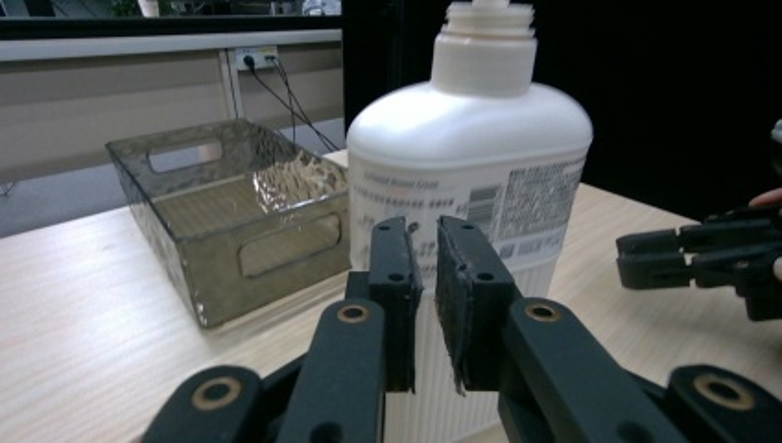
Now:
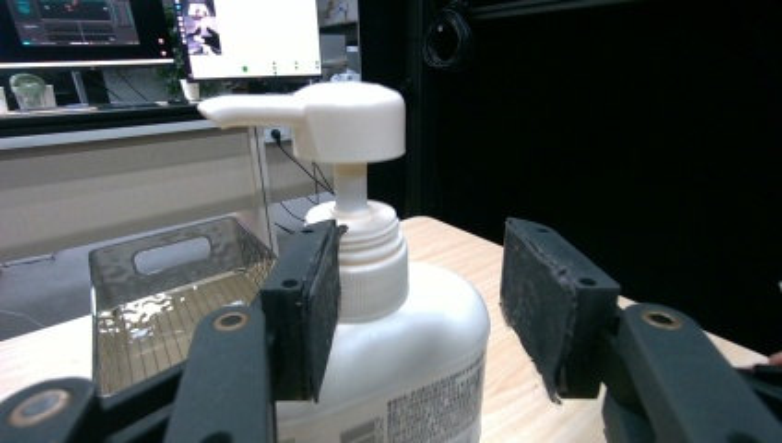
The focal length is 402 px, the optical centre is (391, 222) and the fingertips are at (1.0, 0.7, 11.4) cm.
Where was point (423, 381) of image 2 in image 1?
[539, 159]
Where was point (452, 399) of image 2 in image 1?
[556, 189]
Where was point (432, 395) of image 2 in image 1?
[543, 178]
